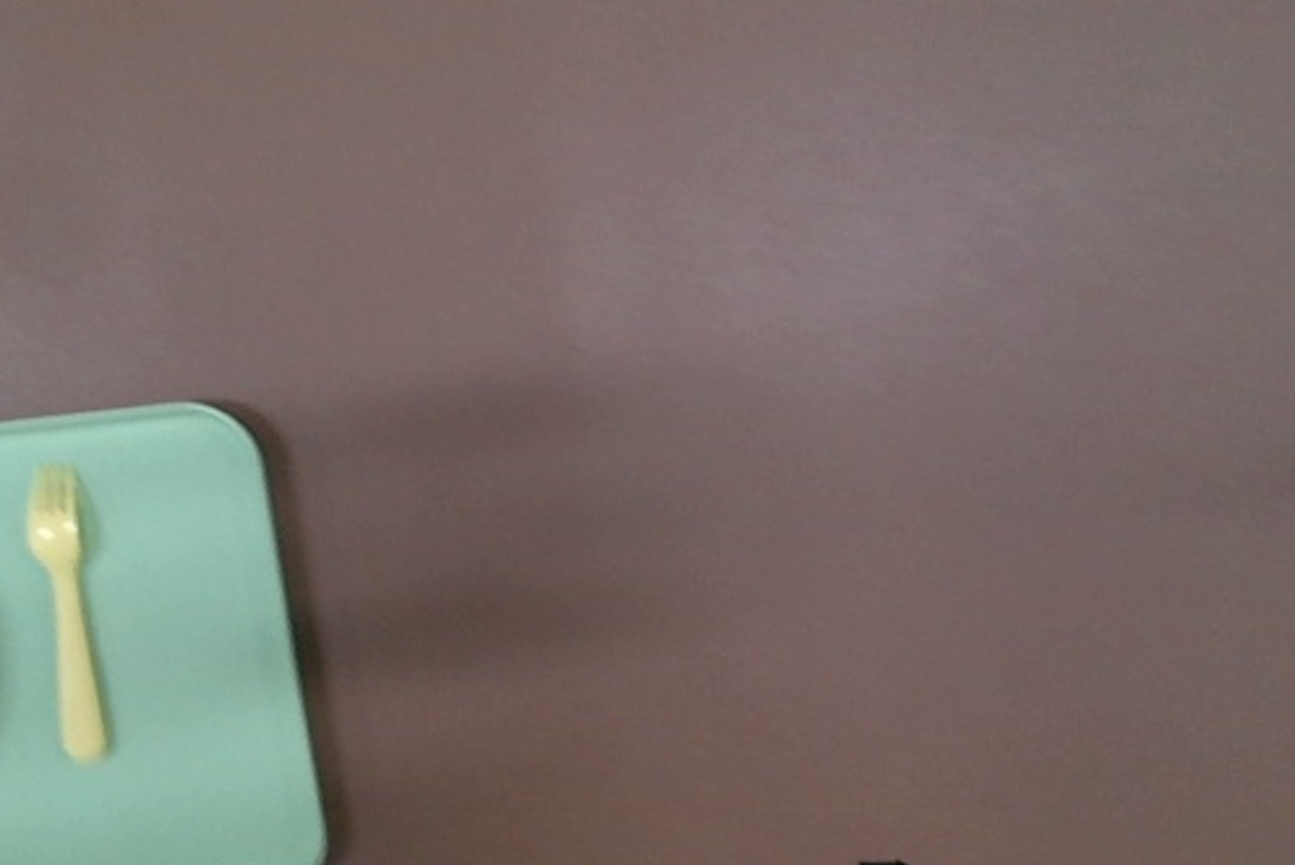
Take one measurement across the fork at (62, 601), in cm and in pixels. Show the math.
Actual span ≈ 15.8 cm
Opposite edges: (47, 465), (81, 761)
Apparent span = √((81 - 47)² + (761 - 465)²) = 298 px
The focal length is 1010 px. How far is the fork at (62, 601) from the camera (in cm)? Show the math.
Depth = focal length × actual span / apparent span = 1010 × 15.8 / 298 = 53.6 cm
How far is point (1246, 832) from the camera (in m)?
0.517
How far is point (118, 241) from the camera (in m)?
0.491
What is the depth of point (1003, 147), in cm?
46.4
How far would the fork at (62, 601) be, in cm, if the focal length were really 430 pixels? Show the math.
Depth = focal length × actual span / apparent span = 430 × 15.8 / 298 = 22.8 cm
